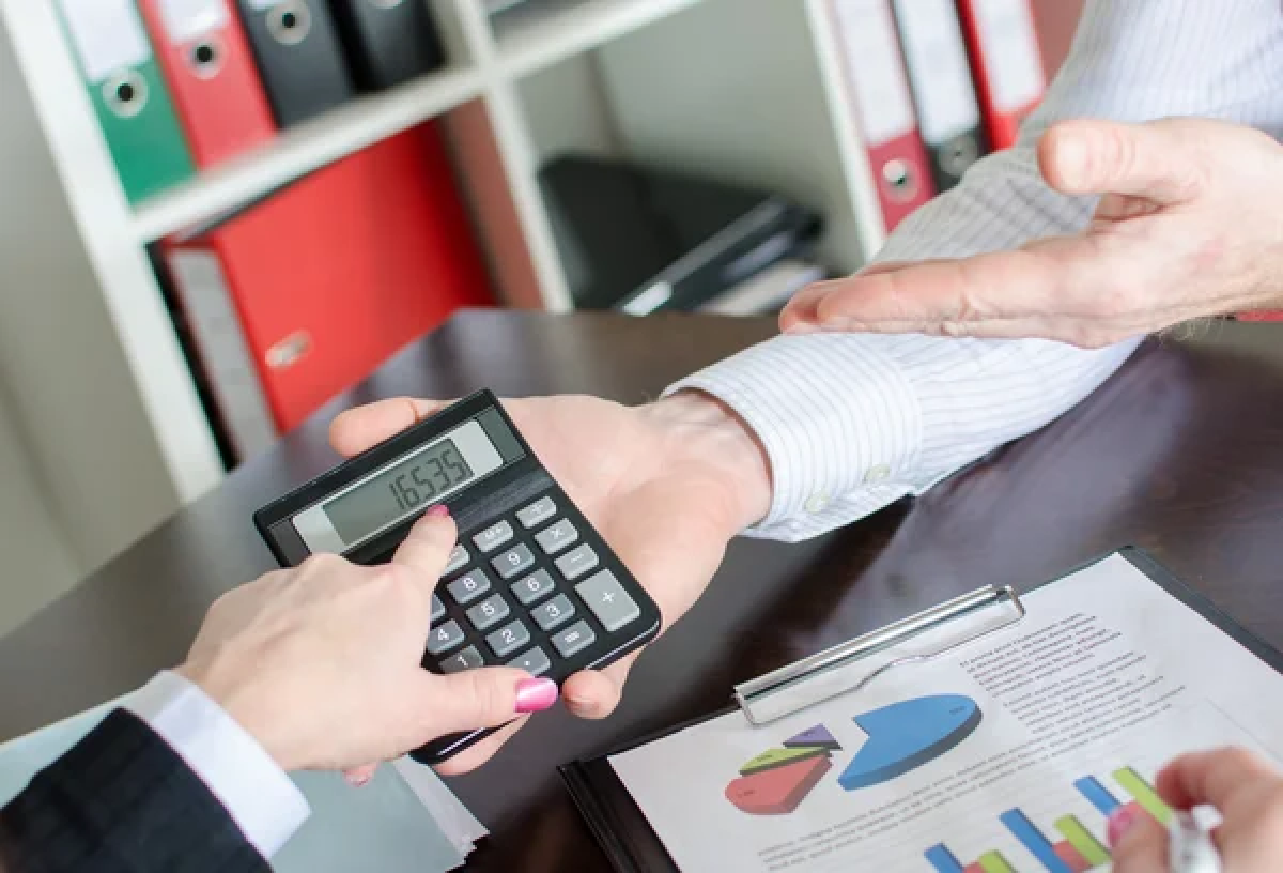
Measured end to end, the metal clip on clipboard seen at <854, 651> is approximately 10.9 centimeters.
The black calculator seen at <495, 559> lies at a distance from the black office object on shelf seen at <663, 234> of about 95.6 centimeters.
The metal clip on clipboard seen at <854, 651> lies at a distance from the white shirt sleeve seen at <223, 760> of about 23.3 centimeters.
